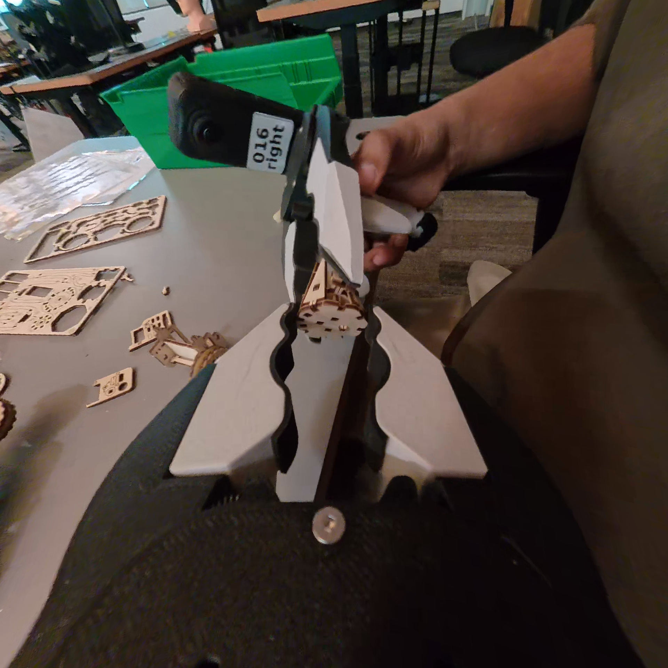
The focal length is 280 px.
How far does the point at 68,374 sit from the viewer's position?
0.750ft

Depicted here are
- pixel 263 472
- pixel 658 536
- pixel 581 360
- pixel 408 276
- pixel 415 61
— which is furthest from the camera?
pixel 415 61

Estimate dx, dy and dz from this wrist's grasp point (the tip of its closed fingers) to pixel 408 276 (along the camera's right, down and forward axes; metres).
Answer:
(0.342, -0.250, 1.125)

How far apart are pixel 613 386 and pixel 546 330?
42mm

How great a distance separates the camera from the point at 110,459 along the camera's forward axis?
18.1 cm

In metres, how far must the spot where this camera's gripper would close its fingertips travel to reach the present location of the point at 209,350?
0.088

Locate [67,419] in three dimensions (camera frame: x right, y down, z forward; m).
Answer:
(-0.193, 0.062, 0.203)

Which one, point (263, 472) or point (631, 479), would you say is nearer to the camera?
point (263, 472)

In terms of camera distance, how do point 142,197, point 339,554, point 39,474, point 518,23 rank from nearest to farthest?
point 339,554
point 39,474
point 142,197
point 518,23

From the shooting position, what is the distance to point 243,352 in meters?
0.099

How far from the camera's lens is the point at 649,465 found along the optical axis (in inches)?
3.92

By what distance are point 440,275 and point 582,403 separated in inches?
47.88

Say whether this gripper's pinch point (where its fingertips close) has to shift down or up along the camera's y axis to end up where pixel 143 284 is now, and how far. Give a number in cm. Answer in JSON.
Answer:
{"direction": "up", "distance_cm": 3.6}

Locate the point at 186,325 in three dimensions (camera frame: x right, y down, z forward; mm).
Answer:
(-128, -7, 244)

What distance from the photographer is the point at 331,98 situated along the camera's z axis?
440 mm

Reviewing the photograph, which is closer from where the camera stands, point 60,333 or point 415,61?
point 60,333

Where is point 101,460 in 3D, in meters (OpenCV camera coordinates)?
(-0.150, 0.082, 0.181)

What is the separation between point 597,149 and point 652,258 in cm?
8.1

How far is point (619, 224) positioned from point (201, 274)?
1.023 ft

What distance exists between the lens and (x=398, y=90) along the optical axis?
2.425m

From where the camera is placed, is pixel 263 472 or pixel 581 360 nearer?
pixel 263 472

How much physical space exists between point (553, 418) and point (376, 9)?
1.658 metres

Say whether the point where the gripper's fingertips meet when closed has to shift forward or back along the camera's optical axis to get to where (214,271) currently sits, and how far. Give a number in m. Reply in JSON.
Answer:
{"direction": "forward", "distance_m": 0.133}

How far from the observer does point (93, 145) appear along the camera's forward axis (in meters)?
0.611

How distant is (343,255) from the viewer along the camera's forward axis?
0.120 metres

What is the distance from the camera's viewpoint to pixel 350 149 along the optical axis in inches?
16.50

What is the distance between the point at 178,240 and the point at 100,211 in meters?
0.188
